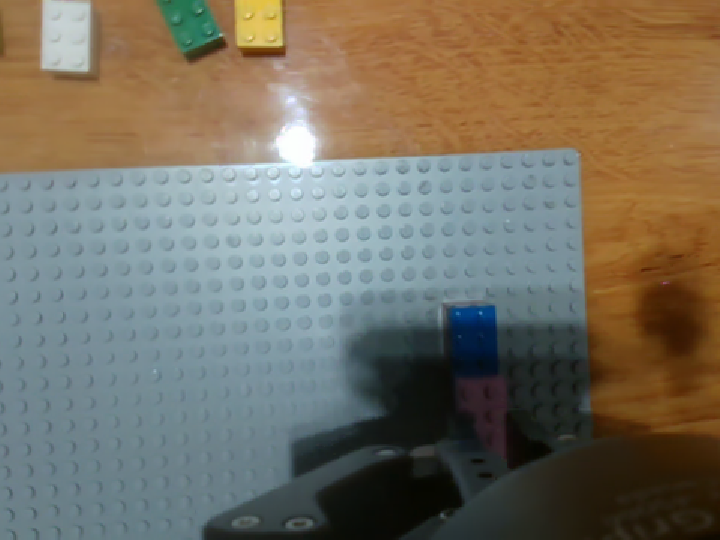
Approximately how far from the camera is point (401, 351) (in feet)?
0.84

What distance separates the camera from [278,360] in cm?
25.4

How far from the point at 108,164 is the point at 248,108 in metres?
0.06

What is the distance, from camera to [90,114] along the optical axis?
249 millimetres

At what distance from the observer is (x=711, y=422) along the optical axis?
0.27 metres

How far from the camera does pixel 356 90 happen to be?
0.833ft

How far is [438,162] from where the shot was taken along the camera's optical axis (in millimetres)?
255

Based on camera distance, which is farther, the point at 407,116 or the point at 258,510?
the point at 407,116

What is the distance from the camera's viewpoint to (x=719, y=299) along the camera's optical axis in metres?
0.26

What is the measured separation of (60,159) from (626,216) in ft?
0.70

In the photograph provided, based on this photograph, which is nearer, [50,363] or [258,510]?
[258,510]

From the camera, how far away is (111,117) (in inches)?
9.81

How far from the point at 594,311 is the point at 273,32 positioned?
0.16 m

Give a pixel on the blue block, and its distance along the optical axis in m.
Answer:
(473, 336), 0.227 m

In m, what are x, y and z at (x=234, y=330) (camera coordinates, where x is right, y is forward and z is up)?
(-0.047, 0.253, -0.023)

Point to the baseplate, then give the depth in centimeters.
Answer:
(183, 330), 25.1 centimeters

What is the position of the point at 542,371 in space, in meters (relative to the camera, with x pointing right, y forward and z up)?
(0.070, 0.258, -0.039)

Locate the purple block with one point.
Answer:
(479,408)

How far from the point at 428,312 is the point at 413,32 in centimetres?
10.5
